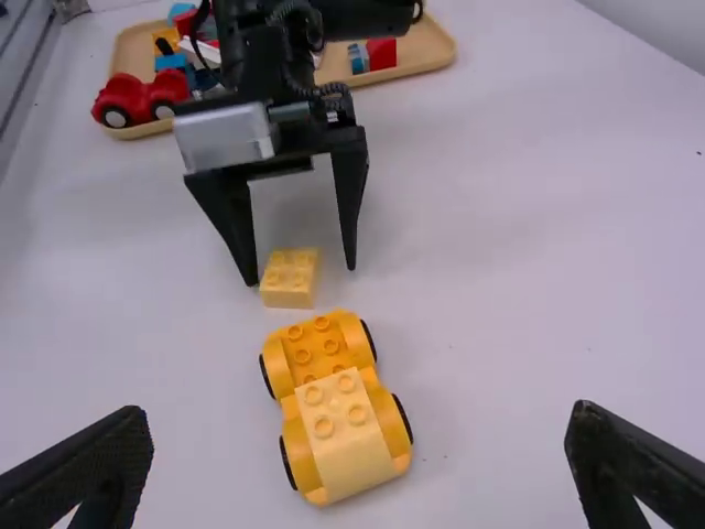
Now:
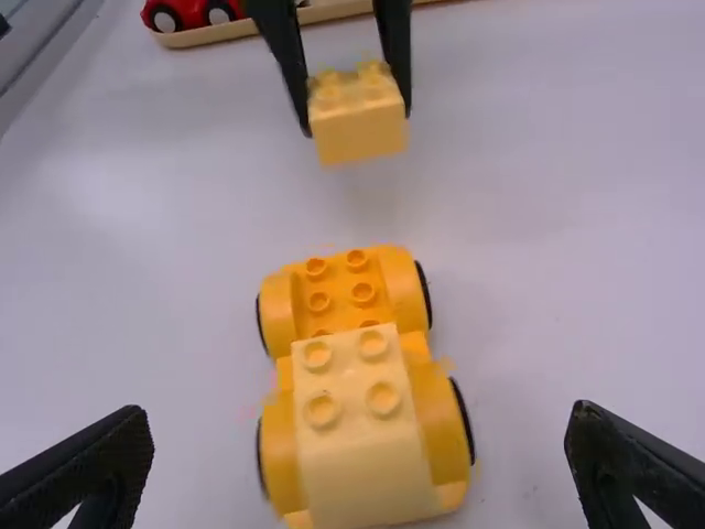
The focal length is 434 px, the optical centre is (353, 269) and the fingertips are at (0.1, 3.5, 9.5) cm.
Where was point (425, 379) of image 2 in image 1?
[378, 397]
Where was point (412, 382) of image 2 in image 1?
[371, 402]
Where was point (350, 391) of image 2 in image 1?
[337, 413]
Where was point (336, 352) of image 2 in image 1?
[324, 390]
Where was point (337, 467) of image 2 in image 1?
[337, 458]
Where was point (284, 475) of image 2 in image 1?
[305, 468]
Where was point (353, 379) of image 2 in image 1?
[337, 405]
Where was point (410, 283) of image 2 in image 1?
[359, 336]
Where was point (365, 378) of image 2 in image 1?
[344, 404]
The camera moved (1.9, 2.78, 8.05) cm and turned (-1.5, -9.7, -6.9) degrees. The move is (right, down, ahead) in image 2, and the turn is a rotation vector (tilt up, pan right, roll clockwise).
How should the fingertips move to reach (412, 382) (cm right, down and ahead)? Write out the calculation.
Same point in image 1: (371, 402)
Lens distortion: small
Without the rotation = (371, 402) rotated by (1.5, 9.7, 6.9) degrees = (429, 398)
Parallax in x = 429 - 412 = 17 px
Pixels from centre = 429 - 353 = 76 px
Depth = (focal length * move right - pixels from centre * move ahead) / parallax = (434 * 1.9 - 76 * 8.05) / 17 = (824.6 - 611.8) / 17 = 212.8 / 17 = 12.5 cm
Right of the camera = (x - centre x) * depth / focal length = (412 - 353) * 12.5 / 434 = 1.7 cm
Down from the camera = (y - centre y) * depth / focal length = (382 - 269) * 12.5 / 434 = 3.3 cm
Offset = (right, down, depth) - fingertips = (1.7, 3.3, 12.5) - (0.1, 3.5, 9.5) = (1.6, -0.2, 3.0) cm
Between the fingers? no
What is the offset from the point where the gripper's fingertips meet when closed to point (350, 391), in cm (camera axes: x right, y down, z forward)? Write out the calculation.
Same point in image 1: (337, 413)
Lens distortion: small
Without the rotation = (337, 413) rotated by (1.5, 9.7, 6.9) degrees = (394, 403)
Parallax in x = 394 - 350 = 44 px
Pixels from centre = 394 - 353 = 41 px
Depth = (focal length * move right - pixels from centre * move ahead) / parallax = (434 * 1.9 - 41 * 8.05) / 44 = (824.6 - 330.05) / 44 = 494.55 / 44 = 11.2 cm
Right of the camera = (x - centre x) * depth / focal length = (350 - 353) * 11.2 / 434 = -0.1 cm
Down from the camera = (y - centre y) * depth / focal length = (391 - 269) * 11.2 / 434 = 3.1 cm
Offset = (right, down, depth) - fingertips = (-0.1, 3.1, 11.2) - (0.1, 3.5, 9.5) = (-0.2, -0.4, 1.7) cm
Between the fingers? no
